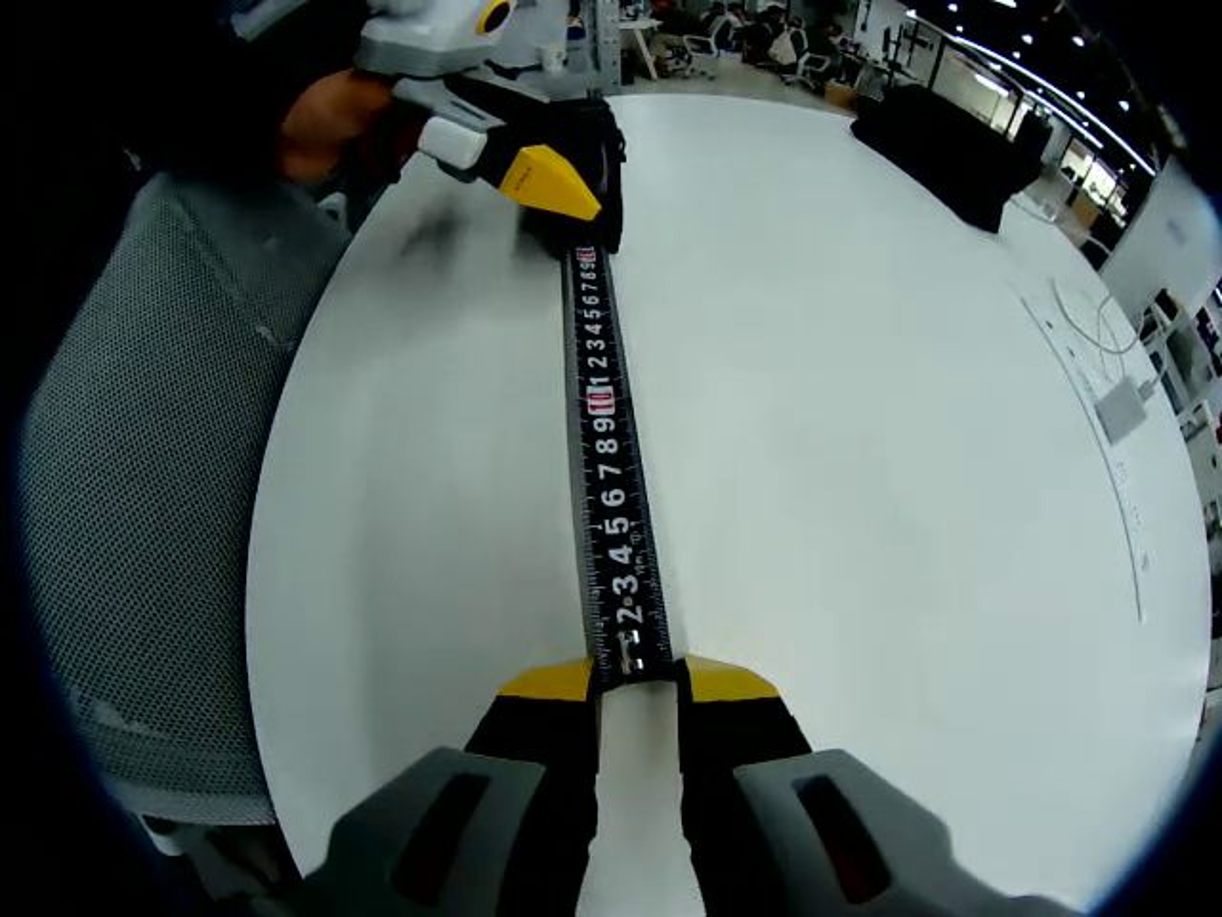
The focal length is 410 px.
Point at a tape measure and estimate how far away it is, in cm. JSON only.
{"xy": [621, 583], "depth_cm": 12.0}
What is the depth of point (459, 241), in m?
0.224
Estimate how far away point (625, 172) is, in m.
0.252
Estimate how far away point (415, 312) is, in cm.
19.7
